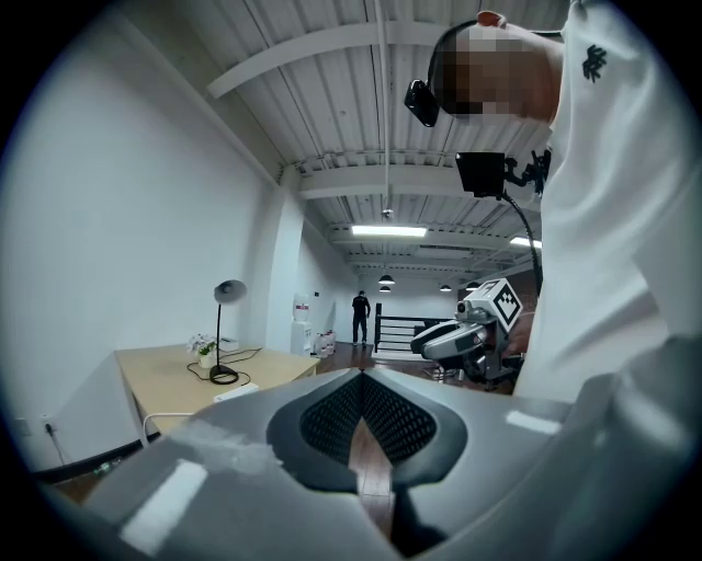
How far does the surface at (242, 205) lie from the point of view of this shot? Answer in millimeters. It's roughly 1393 mm from the lens.
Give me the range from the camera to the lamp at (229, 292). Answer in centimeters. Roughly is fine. About 65 cm.
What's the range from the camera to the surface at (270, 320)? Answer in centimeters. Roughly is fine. Looks like 159 cm.
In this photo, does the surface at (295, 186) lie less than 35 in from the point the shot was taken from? no
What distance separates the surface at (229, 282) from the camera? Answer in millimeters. 632 mm, roughly.
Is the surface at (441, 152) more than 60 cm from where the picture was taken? yes
